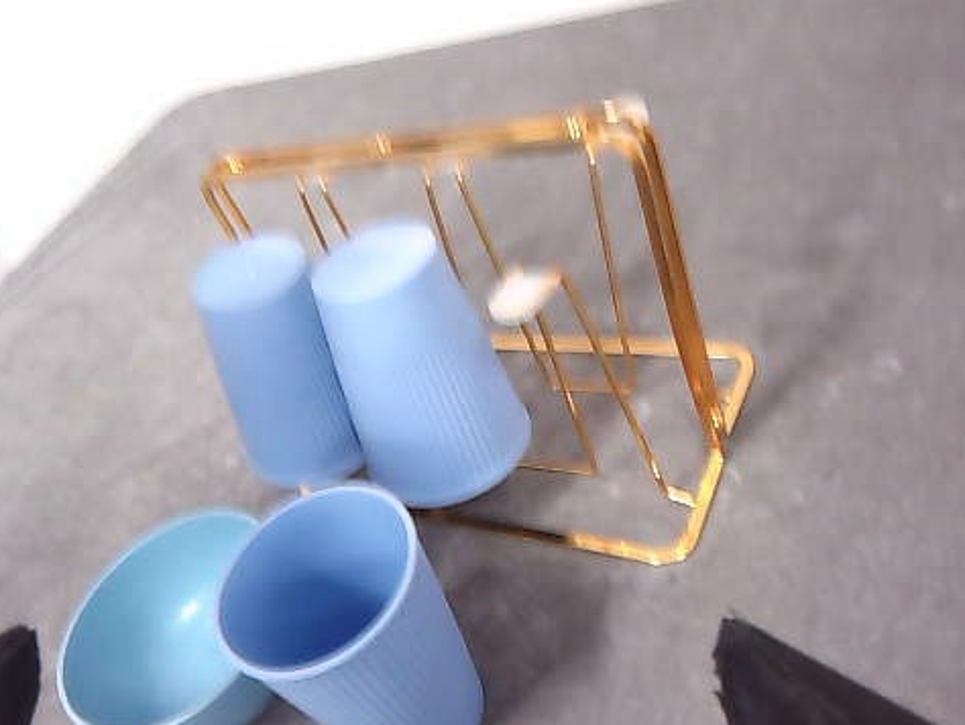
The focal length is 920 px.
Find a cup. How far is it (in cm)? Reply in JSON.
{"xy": [330, 614], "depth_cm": 38.0}
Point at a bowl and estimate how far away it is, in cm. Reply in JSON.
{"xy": [149, 679], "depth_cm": 46.3}
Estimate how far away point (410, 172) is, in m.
0.732
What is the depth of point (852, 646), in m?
0.341
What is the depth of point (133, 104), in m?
1.134
